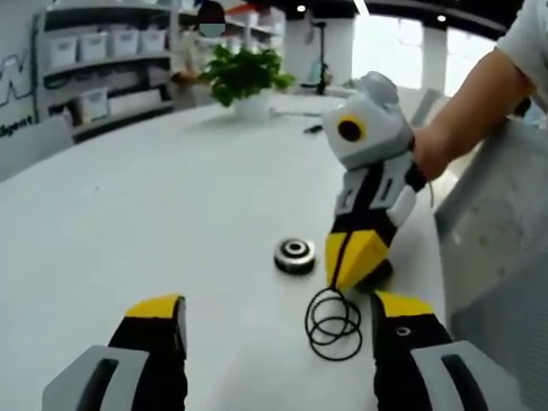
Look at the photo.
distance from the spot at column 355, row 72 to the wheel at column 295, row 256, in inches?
206.6 inches
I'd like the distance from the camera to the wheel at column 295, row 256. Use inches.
9.2 inches
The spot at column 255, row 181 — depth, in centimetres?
41.9 centimetres
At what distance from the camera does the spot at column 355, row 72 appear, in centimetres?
429.7 centimetres
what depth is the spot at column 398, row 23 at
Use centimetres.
336.3 centimetres
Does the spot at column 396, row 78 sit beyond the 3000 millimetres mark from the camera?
yes
